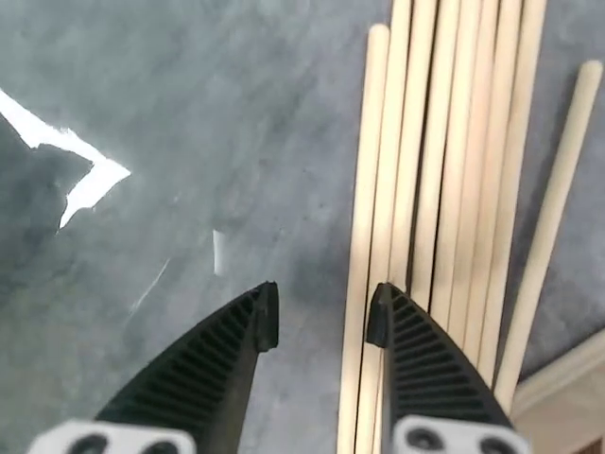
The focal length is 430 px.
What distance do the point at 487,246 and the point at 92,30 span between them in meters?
0.13

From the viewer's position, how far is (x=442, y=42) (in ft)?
0.40

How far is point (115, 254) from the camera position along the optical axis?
0.429 feet

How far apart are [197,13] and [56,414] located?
0.13 metres

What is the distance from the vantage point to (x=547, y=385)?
144 millimetres

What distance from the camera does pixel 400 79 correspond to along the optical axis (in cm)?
12.3

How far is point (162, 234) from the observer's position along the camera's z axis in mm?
130

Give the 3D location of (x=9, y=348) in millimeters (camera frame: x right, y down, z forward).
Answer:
(-95, 38, 134)

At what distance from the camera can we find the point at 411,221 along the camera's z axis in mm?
134

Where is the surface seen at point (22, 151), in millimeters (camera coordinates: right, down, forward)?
(-83, -22, 122)

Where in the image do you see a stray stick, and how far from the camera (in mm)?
(548, 218), 134 mm

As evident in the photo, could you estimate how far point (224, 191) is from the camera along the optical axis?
12.9cm

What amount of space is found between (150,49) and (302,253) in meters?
0.07

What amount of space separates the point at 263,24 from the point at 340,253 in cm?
7.1

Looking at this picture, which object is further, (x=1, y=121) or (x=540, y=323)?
(x=540, y=323)

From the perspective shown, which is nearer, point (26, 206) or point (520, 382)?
point (26, 206)

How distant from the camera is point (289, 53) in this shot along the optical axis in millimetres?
122
